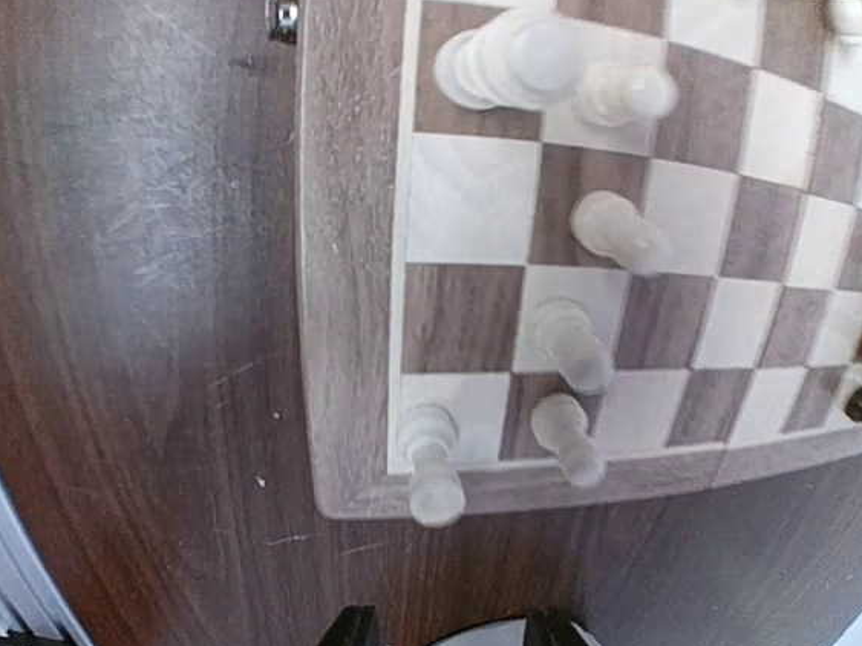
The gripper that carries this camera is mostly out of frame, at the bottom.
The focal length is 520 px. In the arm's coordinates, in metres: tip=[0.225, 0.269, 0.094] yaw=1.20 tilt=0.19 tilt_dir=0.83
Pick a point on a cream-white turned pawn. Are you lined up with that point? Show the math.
Cream-white turned pawn: pixel (561, 421)
Going straight down, the gripper lands at: (427, 525)
Gap right in the picture ≈ 0.040 m
Gap up in the picture ≈ 0.009 m
Picture right, in the arm's axes = (cos(yaw), sin(yaw)) = (cos(1.20), sin(1.20)) = (0.362, 0.932)
Picture up, in the arm's axes = (-sin(yaw), cos(yaw)) = (-0.932, 0.362)
Move = gap right × picture right + gap up × picture up = 0.040 × (0.362, 0.932) + 0.009 × (-0.932, 0.362) = (0.006, 0.041) m
New position = tip + move = (0.225, 0.269) + (0.006, 0.041) = (0.231, 0.310) m
Length of the move = √(0.006² + 0.041²) = 0.041 m
Lined up (within 0.02 m)? 0.041 ≥ 0.02, so no
